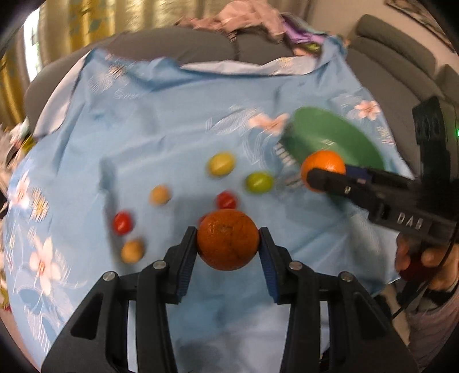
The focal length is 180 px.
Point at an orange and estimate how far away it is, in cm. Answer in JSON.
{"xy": [228, 238], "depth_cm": 10.1}
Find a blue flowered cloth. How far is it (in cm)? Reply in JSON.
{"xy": [140, 126], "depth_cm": 26.8}
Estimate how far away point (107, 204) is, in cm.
18.6
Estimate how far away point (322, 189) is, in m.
0.132
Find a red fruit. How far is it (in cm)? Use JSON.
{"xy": [123, 224], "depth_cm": 18.4}
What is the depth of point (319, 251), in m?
0.184
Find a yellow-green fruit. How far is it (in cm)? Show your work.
Pixel: (222, 163)
Endpoints: (207, 167), (235, 160)
Apparent size = sqrt((235 - 207)^2 + (167 - 160)^2) = 29 px
Physical size ≈ 4.2 cm
Distance from the camera = focal length * physical size / apparent size = 180 * 4.2 / 29 = 26.1 cm
